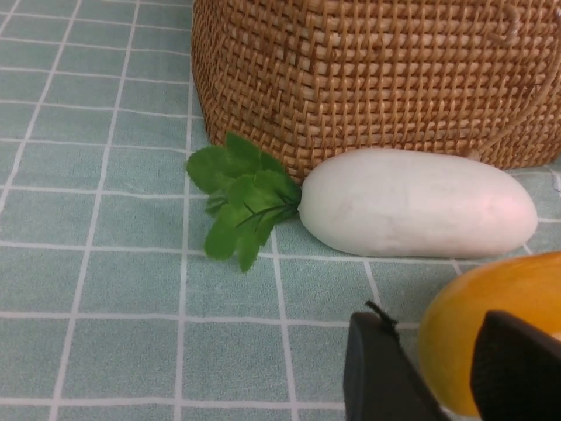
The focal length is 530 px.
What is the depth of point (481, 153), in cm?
32.3
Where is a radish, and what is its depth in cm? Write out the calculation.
Location: (416, 205)
Endpoints: (207, 203), (521, 185)
Size in pixels = √((521 - 207)² + (203 - 185)²) = 315 px
True size ≈ 16.0 cm
Depth = focal length · true size / size in pixels = 530 · 16.0 / 315 = 26.9 cm
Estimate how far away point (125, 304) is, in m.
0.238
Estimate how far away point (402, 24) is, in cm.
25.1
